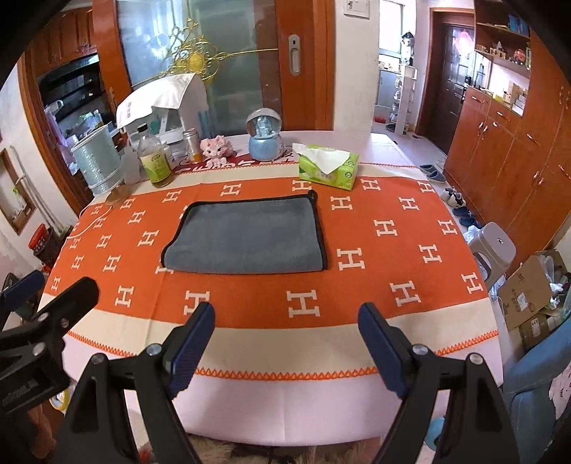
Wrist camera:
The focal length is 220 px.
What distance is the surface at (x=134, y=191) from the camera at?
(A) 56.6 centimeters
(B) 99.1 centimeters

(A)

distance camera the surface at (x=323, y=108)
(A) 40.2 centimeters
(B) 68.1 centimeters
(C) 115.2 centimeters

(B)

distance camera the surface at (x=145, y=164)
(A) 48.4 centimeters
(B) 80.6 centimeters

(A)

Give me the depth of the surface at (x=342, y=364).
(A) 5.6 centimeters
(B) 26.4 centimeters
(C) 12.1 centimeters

(B)

